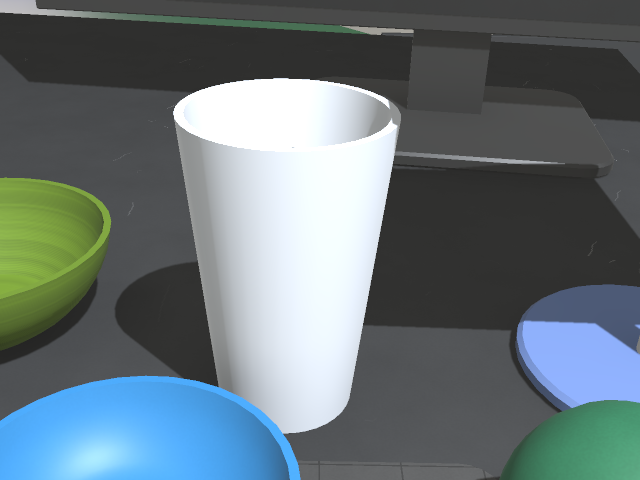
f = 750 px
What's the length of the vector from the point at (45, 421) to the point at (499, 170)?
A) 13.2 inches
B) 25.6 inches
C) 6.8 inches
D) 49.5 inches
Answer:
A
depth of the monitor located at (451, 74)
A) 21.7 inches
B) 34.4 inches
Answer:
A
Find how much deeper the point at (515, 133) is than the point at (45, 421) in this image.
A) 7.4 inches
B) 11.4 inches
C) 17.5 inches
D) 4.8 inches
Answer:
B
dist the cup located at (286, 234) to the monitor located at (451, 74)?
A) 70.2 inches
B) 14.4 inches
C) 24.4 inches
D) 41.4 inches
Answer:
B
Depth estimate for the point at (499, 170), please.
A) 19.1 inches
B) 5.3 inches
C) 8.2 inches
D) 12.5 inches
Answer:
A
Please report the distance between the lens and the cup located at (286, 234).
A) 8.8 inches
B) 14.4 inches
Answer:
A
